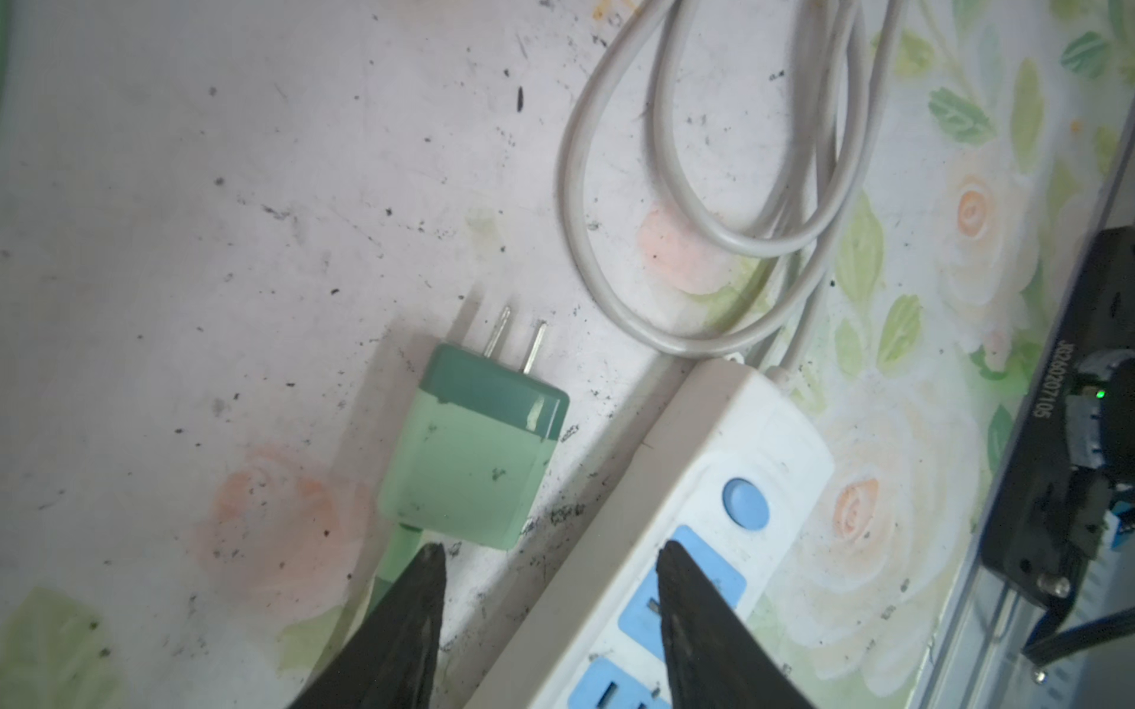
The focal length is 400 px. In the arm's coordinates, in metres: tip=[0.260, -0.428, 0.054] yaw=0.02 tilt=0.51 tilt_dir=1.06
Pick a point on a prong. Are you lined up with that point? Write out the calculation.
Prong: pixel (534, 348)
Spot straight below the gripper: (537, 528)
Gap right in the image: about 0.005 m
Gap up in the image: about 0.048 m
Image right, in the arm's axes = (cos(yaw), sin(yaw)) = (cos(0.02), sin(0.02)) = (1.000, 0.020)
Image up, in the arm's axes = (-sin(yaw), cos(yaw)) = (-0.020, 1.000)
Move = gap right * image right + gap up * image up = 0.005 * (1.000, 0.020) + 0.048 * (-0.020, 1.000) = (0.004, 0.048) m
Goal = tip + move = (0.260, -0.428) + (0.004, 0.048) = (0.264, -0.380) m
Distance to move = sqrt(0.004^2 + 0.048^2) = 0.048 m
Lined up (within 0.02 m)? 0.048 >= 0.02, so no
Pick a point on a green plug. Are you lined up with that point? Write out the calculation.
Green plug: pixel (482, 424)
Spot straight below the gripper: (537, 528)
Gap right in the image: about -0.014 m
Gap up in the image: about 0.030 m
Image right, in the arm's axes = (cos(yaw), sin(yaw)) = (cos(0.02), sin(0.02)) = (1.000, 0.020)
Image up, in the arm's axes = (-sin(yaw), cos(yaw)) = (-0.020, 1.000)
Move = gap right * image right + gap up * image up = -0.014 * (1.000, 0.020) + 0.030 * (-0.020, 1.000) = (-0.015, 0.030) m
Goal = tip + move = (0.260, -0.428) + (-0.015, 0.030) = (0.245, -0.398) m
Distance to move = sqrt((-0.015)^2 + 0.030^2) = 0.034 m
Lined up (within 0.02 m)? 0.034 >= 0.02, so no
